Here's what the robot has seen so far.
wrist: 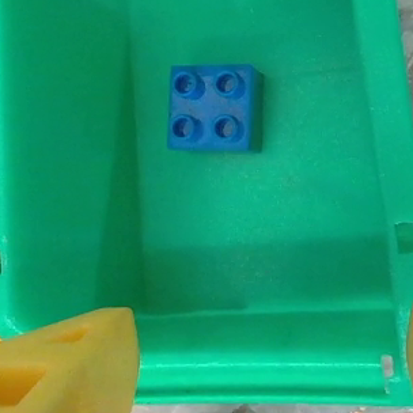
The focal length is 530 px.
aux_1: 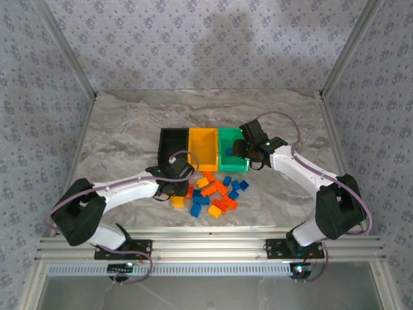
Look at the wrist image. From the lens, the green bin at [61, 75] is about 7 inches away.
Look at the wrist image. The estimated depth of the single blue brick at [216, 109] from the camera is 8 inches.
